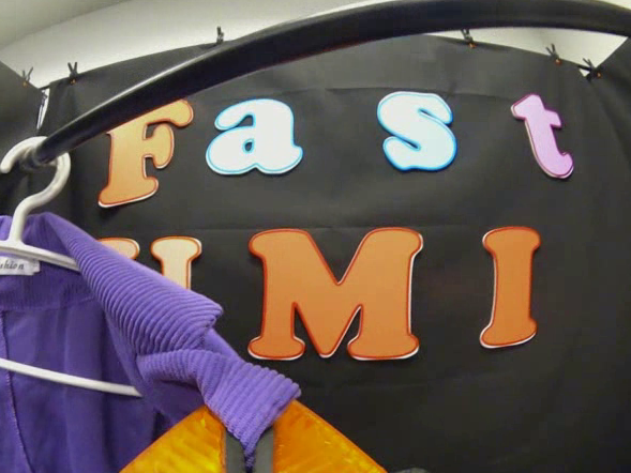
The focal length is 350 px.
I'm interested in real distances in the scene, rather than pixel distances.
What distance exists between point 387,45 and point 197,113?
59.5 centimetres

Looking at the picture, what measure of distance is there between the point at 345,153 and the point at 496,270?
0.462 metres

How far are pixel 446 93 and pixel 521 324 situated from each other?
0.675m

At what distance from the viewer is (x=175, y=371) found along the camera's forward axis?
11.9 centimetres

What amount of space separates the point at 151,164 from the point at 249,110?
0.975 feet

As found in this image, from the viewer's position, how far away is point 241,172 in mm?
770

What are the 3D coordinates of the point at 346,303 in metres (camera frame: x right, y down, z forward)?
(0.068, 0.156, 0.704)

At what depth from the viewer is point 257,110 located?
810 millimetres

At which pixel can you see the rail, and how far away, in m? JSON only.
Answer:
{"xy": [367, 25], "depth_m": 0.102}

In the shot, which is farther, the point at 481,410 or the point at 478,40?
the point at 478,40

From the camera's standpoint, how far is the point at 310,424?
0.104 meters

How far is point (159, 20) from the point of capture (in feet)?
4.744

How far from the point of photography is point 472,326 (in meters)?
0.698

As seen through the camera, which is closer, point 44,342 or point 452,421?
point 44,342

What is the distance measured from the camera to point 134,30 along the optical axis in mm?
1431

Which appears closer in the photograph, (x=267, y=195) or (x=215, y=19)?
(x=267, y=195)

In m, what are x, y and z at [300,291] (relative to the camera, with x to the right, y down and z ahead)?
(-0.029, 0.131, 0.711)

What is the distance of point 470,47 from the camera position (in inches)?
33.44
